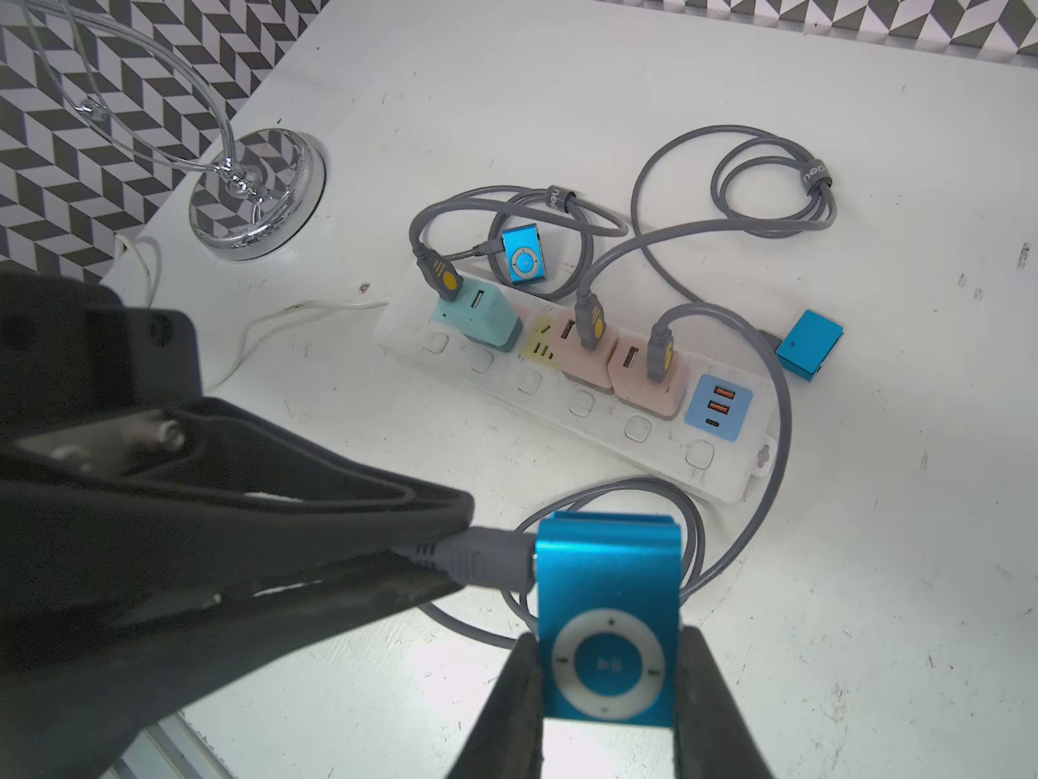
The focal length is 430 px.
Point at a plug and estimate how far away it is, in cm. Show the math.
Pixel: (493, 557)
Edge pixels: (395, 547), (534, 563)
Size in the image = √((534 - 395)² + (563 - 547)²) = 140 px
True size ≈ 3.2 cm
Depth = focal length · true size / size in the image = 430 · 3.2 / 140 = 9.8 cm
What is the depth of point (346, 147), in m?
0.48
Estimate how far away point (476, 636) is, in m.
0.29
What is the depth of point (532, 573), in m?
0.09
